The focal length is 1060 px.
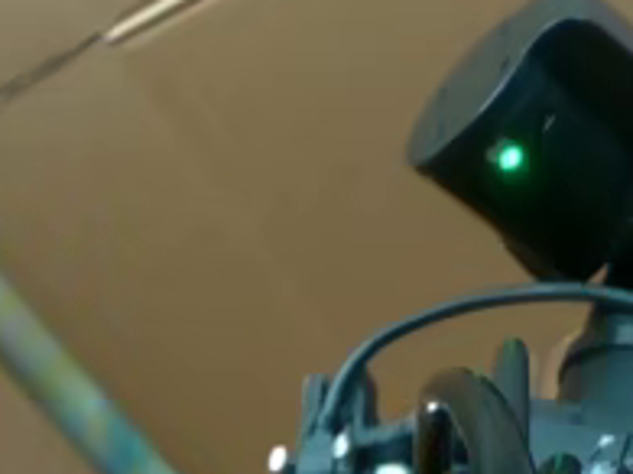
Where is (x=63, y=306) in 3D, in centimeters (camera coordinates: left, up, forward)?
(21.7, -6.0, 101.9)

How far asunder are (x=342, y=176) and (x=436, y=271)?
0.122 m

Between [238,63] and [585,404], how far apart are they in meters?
0.659

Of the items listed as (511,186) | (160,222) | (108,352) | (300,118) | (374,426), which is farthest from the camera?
(108,352)

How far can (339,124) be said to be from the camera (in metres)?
0.899

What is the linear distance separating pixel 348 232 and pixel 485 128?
2.204 feet

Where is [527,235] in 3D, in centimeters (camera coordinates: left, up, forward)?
(-5.8, 0.0, 28.9)

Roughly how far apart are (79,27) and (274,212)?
0.711ft

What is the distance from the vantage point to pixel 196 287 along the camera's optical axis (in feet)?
3.253

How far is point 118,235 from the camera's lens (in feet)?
3.203

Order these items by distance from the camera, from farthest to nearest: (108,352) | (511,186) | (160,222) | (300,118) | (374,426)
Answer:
(108,352) → (160,222) → (300,118) → (374,426) → (511,186)

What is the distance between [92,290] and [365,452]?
0.744m

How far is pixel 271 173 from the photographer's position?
92.9 centimetres

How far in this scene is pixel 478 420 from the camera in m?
0.095

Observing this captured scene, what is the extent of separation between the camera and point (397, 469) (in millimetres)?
289

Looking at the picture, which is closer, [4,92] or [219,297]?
[4,92]

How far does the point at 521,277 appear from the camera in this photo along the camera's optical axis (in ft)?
3.111

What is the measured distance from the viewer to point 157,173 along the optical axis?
0.943 m

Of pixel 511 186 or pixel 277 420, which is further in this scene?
pixel 277 420

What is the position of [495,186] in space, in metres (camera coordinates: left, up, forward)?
(-0.048, 0.013, 0.281)

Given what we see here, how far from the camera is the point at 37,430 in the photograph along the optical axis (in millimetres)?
982

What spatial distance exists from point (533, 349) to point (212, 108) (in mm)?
357

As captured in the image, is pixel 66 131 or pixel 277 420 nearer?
pixel 66 131
